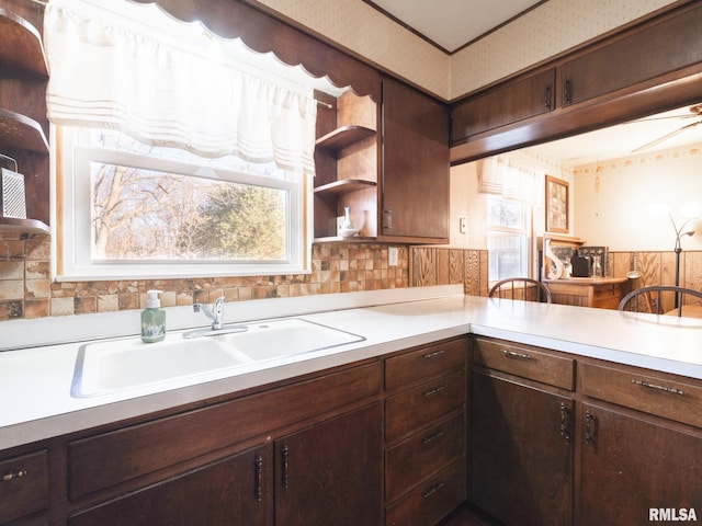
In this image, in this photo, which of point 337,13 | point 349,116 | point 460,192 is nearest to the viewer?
point 337,13

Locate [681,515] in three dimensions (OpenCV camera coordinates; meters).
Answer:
(1.00, 0.76, 1.00)

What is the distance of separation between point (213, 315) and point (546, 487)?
1.45 meters

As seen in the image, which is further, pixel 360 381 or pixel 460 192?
pixel 460 192

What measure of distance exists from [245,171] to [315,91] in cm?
62

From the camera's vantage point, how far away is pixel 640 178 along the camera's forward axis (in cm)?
391

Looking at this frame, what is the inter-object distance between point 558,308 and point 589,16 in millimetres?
1408

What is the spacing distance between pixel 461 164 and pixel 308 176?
4.24 feet

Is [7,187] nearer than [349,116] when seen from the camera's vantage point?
Yes

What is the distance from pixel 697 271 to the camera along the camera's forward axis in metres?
3.49

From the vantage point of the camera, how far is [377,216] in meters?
1.67

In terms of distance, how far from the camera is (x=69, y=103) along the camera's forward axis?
43.4 inches

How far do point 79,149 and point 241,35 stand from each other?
0.73 meters

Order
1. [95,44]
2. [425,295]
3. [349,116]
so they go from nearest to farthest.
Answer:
[95,44] → [349,116] → [425,295]

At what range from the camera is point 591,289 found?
327 centimetres

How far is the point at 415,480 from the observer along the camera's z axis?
1306 mm

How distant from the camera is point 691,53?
3.97ft

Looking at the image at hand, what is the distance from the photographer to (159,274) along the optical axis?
1.34m

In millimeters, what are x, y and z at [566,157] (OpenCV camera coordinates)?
(2572, -1263, 3959)

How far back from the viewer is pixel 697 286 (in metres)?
3.49

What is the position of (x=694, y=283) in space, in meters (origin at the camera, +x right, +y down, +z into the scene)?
(3.63, 0.21, 3.51)

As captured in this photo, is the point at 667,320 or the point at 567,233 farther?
the point at 567,233

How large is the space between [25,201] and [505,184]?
3231 millimetres
